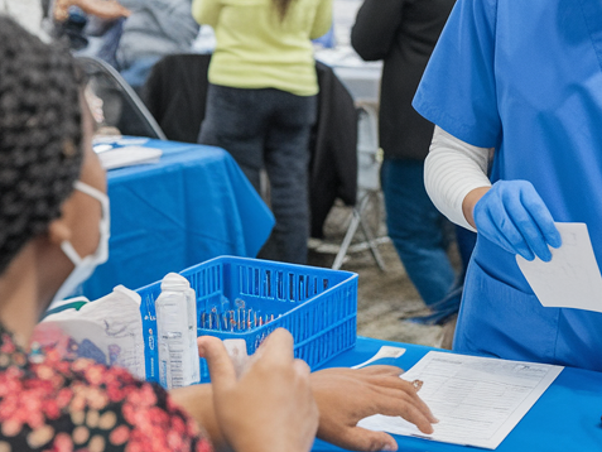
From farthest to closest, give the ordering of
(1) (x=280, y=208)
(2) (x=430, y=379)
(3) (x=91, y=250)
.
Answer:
1. (1) (x=280, y=208)
2. (2) (x=430, y=379)
3. (3) (x=91, y=250)

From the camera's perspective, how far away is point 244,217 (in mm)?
3440

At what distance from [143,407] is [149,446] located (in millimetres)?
34

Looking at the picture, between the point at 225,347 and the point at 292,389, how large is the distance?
0.79 feet

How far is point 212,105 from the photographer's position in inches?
157

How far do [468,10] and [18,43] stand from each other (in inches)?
40.1

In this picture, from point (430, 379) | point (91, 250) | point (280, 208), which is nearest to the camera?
point (91, 250)

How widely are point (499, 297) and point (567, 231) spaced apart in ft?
0.90

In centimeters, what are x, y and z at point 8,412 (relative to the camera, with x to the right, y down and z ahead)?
(-20, 13, 75)

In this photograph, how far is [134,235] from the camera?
3083 mm

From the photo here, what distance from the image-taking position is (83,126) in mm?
863

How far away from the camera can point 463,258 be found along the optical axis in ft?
10.4

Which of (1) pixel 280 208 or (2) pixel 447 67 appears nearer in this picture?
(2) pixel 447 67

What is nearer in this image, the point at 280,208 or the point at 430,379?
the point at 430,379

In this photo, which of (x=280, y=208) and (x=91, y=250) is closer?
(x=91, y=250)

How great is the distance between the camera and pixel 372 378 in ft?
4.58

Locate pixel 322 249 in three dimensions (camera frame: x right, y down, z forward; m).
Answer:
(0.11, 0.11, 5.02)

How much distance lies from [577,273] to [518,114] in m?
0.30

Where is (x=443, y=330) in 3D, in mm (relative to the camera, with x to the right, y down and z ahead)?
(532, 382, 3856)

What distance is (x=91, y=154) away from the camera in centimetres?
94

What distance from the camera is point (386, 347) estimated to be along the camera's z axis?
1.73m

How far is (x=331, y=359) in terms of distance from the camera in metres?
1.68

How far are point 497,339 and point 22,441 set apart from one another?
3.50ft
